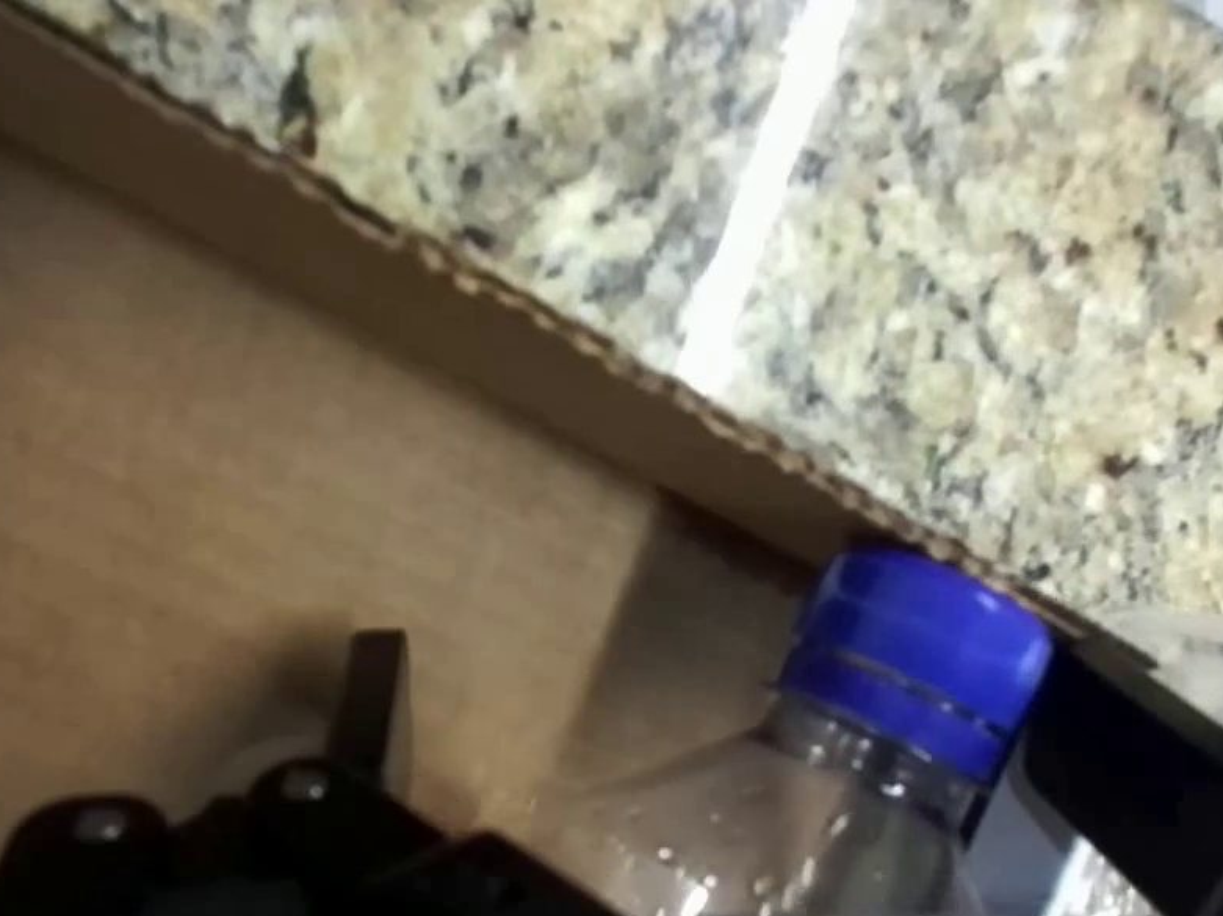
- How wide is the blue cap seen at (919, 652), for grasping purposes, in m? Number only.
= 0.029
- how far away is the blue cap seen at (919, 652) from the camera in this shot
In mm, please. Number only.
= 141
